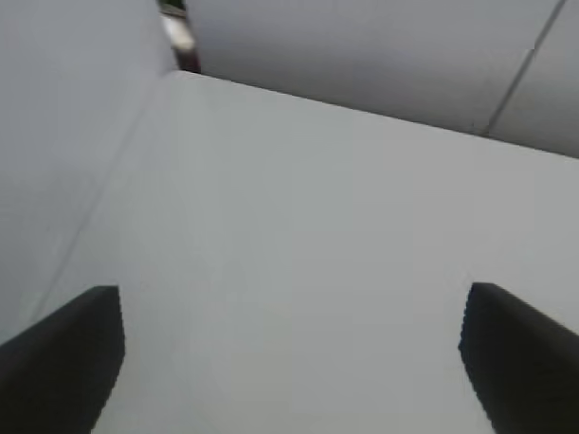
- Please report how much more distance separates the camera from the spot at (461, 125) than from the spot at (549, 31).
- 6.2 inches
- Give me the depth of the spot at (311, 180).
- 21.1 inches
- How far is the spot at (482, 72) from me, looking through this camera?
- 21.4 inches
- What is the distance between the camera and the spot at (332, 15)?
- 20.6 inches
- please estimate depth for the spot at (388, 160)
- 21.4 inches
